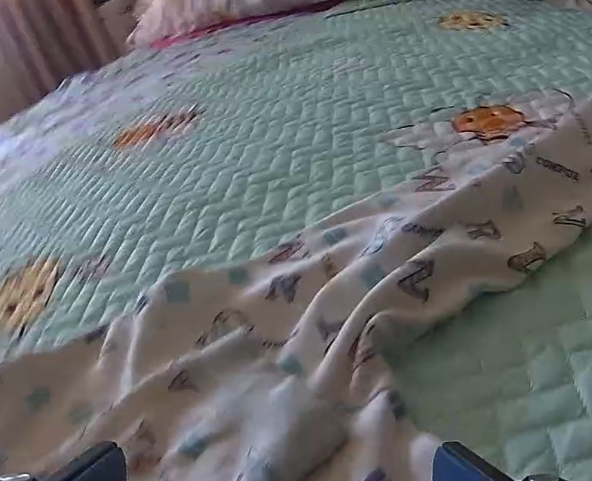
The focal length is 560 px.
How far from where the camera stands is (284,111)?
519mm

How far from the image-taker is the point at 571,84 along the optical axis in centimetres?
38.6

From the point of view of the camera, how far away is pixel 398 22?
70.1cm

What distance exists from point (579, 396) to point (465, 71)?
1.210 feet

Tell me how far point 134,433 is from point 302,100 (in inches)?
15.34

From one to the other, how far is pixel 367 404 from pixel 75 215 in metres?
0.369

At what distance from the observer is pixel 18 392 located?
251mm

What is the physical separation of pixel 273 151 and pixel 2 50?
1974 millimetres

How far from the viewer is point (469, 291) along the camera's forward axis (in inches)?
8.69

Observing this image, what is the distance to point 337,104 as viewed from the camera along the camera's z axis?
1.593ft

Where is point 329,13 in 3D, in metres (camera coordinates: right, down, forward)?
(0.058, -0.398, 0.932)

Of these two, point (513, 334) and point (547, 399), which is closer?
point (547, 399)

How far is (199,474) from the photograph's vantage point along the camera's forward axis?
179mm

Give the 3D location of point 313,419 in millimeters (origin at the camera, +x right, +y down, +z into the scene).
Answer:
(6, 58, 179)

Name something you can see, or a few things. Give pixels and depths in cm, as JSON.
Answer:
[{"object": "bed", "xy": [199, 135], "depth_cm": 54.7}, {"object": "pants", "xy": [350, 278], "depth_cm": 24.0}]

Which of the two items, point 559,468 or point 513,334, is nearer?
point 559,468

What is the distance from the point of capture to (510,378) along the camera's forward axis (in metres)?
0.182

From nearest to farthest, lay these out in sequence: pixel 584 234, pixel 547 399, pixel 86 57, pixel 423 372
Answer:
pixel 547 399, pixel 423 372, pixel 584 234, pixel 86 57
